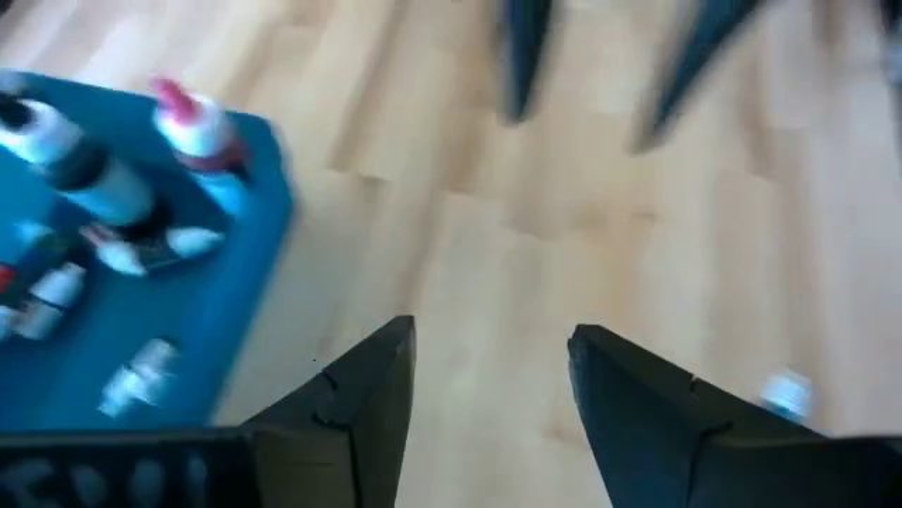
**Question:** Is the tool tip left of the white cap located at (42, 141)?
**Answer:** no

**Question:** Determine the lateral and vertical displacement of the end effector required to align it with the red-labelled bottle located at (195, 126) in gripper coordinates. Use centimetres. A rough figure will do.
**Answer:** left: 13cm; up: 4cm

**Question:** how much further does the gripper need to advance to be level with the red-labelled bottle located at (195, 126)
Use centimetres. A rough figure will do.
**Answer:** 12cm

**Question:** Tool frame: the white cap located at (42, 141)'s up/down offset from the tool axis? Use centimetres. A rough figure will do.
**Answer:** up: 3cm

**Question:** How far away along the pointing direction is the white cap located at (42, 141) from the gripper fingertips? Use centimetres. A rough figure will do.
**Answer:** 12cm

